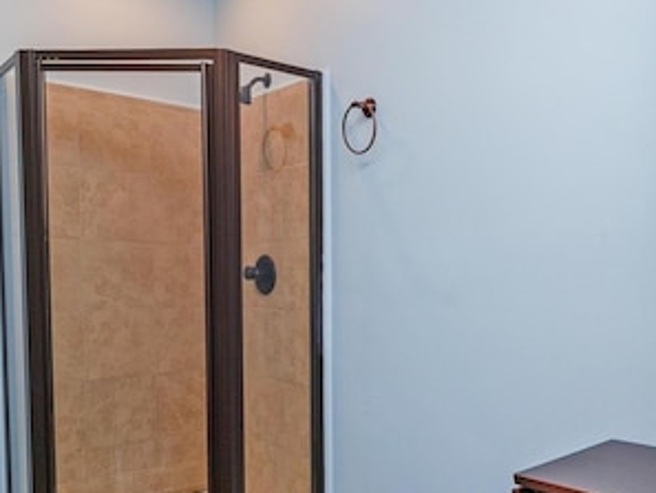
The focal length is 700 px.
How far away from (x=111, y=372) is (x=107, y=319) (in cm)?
23

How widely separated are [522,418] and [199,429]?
1360 mm

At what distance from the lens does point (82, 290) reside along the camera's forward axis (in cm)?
309

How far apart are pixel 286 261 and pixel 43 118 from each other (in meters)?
1.02

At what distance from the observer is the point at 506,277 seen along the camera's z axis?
209 centimetres

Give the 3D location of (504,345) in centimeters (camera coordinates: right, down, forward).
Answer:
(55, 31, 209)

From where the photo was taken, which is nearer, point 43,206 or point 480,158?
point 480,158

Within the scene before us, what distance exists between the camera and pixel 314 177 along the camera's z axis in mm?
2906

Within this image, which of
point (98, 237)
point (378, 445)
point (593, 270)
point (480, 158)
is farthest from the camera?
point (98, 237)

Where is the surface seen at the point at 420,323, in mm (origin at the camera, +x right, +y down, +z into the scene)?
(330, 273, 2435)

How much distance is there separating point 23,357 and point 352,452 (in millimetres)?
1305

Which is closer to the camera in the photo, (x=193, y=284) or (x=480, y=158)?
(x=480, y=158)

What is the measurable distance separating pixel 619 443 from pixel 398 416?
0.98m

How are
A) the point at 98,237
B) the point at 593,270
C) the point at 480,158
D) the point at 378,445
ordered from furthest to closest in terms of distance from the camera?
1. the point at 98,237
2. the point at 378,445
3. the point at 480,158
4. the point at 593,270

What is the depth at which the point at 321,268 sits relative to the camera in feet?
9.52

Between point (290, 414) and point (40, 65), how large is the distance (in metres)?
1.59

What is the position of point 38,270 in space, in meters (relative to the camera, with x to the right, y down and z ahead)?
(-1.05, 0.11, 2.92)

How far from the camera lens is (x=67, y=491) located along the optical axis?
2.94m

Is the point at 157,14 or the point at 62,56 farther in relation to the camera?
the point at 157,14

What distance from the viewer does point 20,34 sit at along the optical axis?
10.7ft

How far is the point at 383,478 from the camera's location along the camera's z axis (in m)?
2.58

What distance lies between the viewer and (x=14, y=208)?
2.99m

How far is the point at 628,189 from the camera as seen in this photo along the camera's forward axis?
1748mm
